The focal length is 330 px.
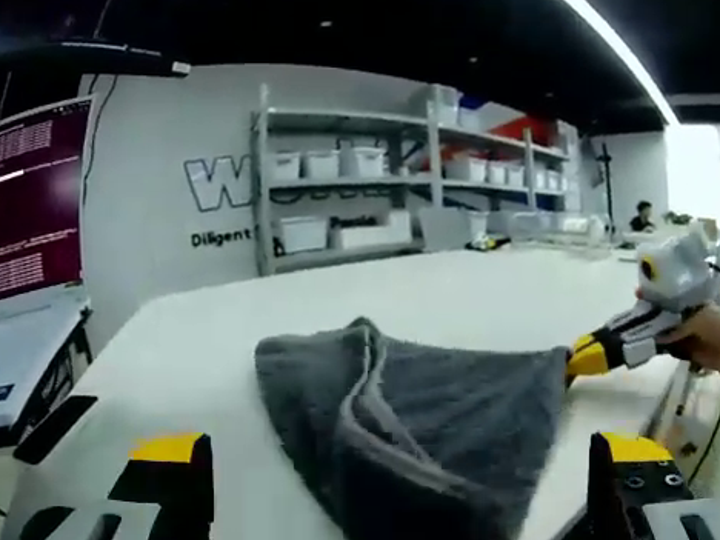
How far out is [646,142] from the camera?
4062 millimetres

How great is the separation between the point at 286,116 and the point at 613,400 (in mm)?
2613

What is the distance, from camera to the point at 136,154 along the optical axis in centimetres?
214.1

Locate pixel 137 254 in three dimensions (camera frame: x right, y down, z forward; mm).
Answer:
(-1850, -166, 2244)

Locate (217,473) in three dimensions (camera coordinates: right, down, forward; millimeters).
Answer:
(-120, 157, 206)

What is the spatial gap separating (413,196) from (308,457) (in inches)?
135.22

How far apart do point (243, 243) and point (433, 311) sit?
8.103 ft

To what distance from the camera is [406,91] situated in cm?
341.9

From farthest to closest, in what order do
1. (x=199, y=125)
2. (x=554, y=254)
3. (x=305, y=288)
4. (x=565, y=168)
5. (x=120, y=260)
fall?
(x=565, y=168)
(x=199, y=125)
(x=120, y=260)
(x=554, y=254)
(x=305, y=288)

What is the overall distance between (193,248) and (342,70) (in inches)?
91.45

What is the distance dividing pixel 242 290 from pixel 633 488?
106.5 cm

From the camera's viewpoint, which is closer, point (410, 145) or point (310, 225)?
point (310, 225)

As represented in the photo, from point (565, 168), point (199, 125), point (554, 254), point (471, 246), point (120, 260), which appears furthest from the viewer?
point (565, 168)

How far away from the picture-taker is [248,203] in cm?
273.9

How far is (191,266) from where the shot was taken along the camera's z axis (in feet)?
8.318

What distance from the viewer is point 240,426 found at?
0.274m

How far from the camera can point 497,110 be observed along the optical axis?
420.4 centimetres

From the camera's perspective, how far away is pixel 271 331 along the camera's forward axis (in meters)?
0.560

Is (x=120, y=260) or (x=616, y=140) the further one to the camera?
(x=616, y=140)

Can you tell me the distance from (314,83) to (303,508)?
345.4cm

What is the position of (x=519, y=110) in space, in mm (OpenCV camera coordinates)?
(2495, -2693, 4420)

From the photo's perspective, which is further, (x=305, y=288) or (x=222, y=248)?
(x=222, y=248)

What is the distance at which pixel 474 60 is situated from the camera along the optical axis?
3.211 metres
